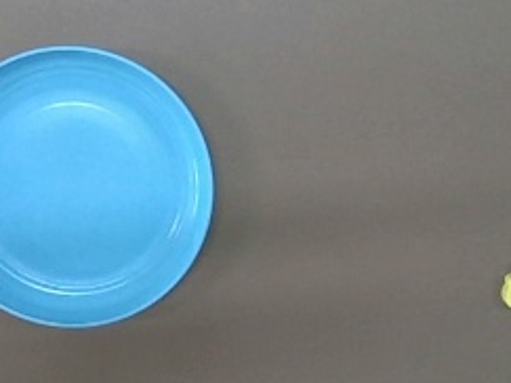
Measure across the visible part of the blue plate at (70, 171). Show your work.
True size ~ 19.6 cm
Edge pixels: (70, 47), (70, 325)
Apparent size = 325 - 47 = 278 px
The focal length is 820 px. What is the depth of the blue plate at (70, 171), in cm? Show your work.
Depth = focal length * true size / apparent size = 820 * 19.6 / 278 = 57.8 cm
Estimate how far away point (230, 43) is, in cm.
56.8
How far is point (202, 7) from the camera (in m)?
0.564
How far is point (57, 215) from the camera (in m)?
0.585
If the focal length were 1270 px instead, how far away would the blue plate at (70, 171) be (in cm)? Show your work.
Depth = focal length * true size / apparent size = 1270 * 19.6 / 278 = 89.5 cm
